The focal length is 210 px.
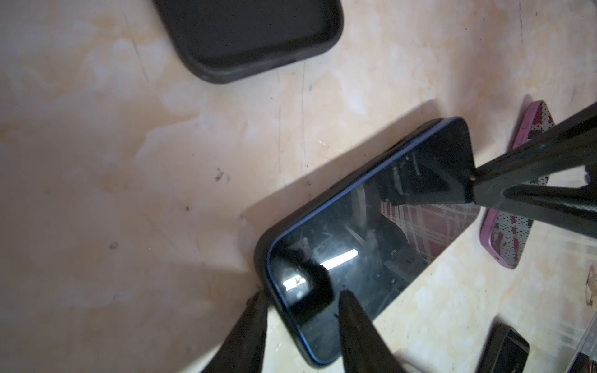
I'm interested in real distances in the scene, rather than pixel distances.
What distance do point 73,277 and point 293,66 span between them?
0.111m

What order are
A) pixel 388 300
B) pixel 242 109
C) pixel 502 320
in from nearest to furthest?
pixel 242 109
pixel 388 300
pixel 502 320

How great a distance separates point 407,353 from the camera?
0.494 ft

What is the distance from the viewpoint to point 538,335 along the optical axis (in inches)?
10.60

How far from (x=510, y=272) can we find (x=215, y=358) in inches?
11.49

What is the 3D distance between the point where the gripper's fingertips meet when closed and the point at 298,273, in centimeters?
1.5

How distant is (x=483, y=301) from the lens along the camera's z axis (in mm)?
196

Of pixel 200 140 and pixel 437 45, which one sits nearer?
pixel 200 140

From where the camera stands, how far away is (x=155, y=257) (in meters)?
0.079

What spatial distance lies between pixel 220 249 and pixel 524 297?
340 mm

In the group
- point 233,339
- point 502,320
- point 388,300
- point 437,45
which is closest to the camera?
point 233,339

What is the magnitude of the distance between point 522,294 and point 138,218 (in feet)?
1.187

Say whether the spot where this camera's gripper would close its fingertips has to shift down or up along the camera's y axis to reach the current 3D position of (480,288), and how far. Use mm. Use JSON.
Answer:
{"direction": "down", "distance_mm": 38}

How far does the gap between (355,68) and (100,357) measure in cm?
15.7

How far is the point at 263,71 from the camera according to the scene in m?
0.088

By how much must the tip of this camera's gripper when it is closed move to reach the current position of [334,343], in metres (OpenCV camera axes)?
(0.016, 0.022, 0.008)

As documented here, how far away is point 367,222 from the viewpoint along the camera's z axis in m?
0.106

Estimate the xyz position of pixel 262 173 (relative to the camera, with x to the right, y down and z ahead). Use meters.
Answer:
(-0.018, -0.005, 0.095)

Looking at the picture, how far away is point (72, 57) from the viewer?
66mm

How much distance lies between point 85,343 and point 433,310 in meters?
0.201

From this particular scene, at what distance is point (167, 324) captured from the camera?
82 mm

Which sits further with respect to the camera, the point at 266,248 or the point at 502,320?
the point at 502,320

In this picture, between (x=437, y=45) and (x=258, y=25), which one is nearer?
(x=258, y=25)

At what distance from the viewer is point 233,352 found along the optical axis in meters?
0.063

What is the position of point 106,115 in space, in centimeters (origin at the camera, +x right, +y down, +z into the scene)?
(-6.6, -2.1, 7.0)

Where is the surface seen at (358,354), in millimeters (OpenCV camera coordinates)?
(17, 48, 63)

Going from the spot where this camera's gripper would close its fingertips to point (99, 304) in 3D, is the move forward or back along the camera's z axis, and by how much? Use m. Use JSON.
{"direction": "back", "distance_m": 0.022}
